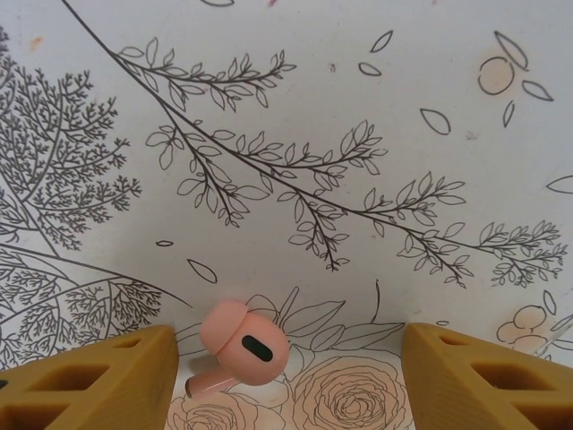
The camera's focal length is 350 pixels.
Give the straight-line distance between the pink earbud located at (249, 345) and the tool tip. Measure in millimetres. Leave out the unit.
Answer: 17
